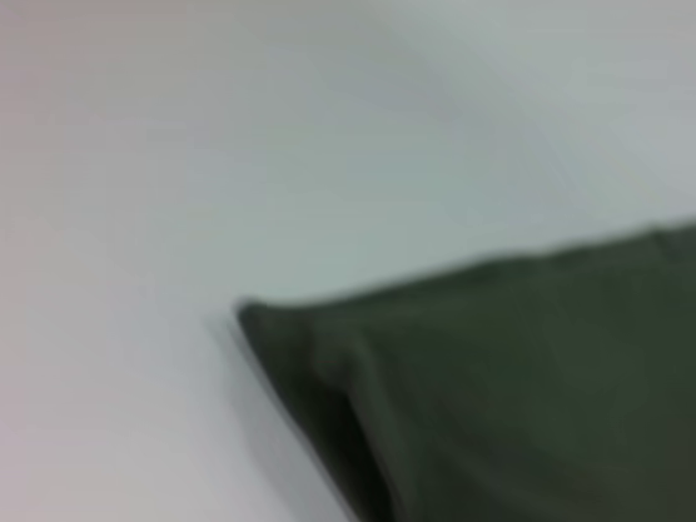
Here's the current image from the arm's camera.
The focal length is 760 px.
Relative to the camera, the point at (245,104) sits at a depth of 19 inches.
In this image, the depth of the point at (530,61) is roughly 26 inches.
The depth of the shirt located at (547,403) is 12 inches.
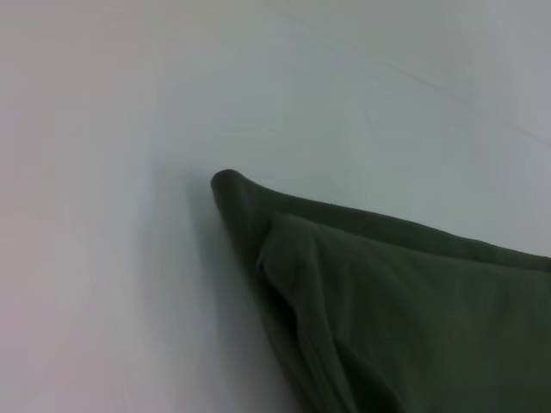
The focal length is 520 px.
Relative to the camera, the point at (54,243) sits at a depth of 7 inches.
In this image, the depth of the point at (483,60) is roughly 20 inches.
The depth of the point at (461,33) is 20 inches.
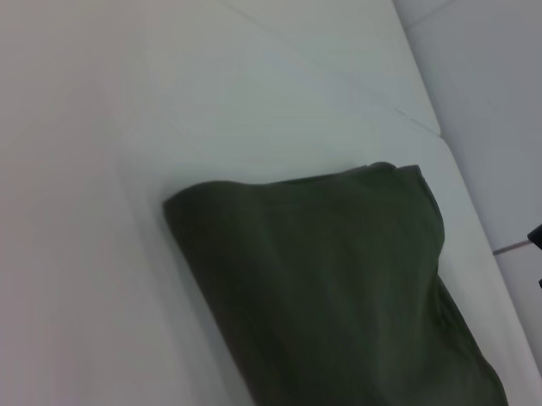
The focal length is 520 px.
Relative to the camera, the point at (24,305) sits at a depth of 7 inches.
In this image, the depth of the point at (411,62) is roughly 31 inches.
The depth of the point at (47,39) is 9 inches.
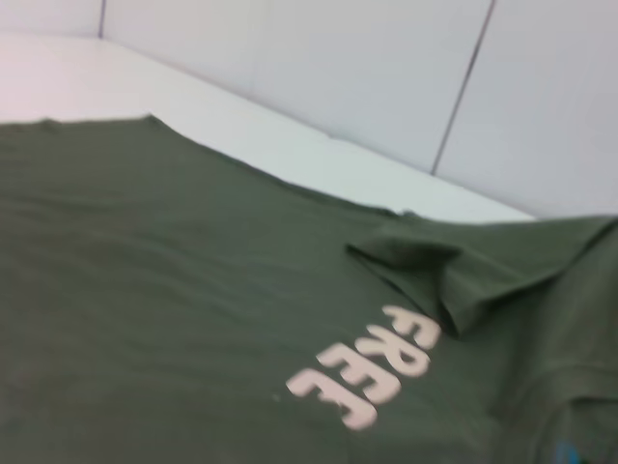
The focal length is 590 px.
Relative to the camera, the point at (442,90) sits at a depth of 36 inches.
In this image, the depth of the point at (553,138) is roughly 34 inches.
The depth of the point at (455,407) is 15 inches.
